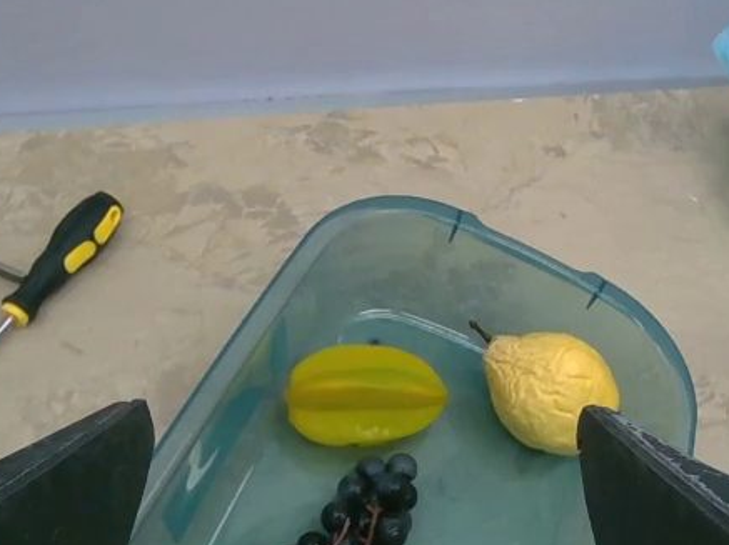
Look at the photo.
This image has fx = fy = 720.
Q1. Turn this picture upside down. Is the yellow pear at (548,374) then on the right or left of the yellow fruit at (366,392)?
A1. left

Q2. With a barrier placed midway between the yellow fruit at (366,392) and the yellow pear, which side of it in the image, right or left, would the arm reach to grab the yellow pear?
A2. right

